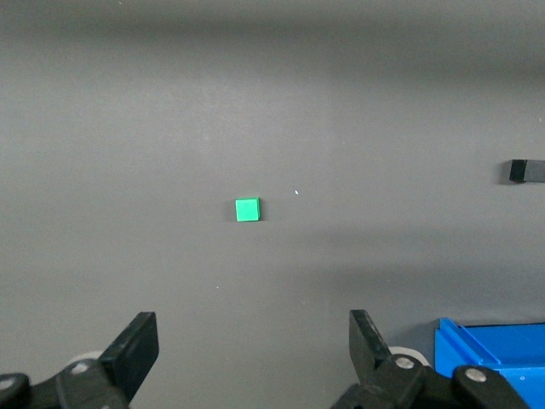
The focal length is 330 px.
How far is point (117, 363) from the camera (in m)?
0.116
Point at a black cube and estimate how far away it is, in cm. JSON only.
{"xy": [526, 171], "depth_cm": 53.8}
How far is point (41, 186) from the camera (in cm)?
58.3
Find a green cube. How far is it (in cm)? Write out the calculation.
Pixel: (247, 209)
Edge pixels: (235, 209), (261, 209)
Apparent size = 261 - 235 = 26 px
True size ≈ 4.3 cm
Depth = focal length * true size / apparent size = 330 * 4.3 / 26 = 54.6 cm
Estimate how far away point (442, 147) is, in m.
0.566
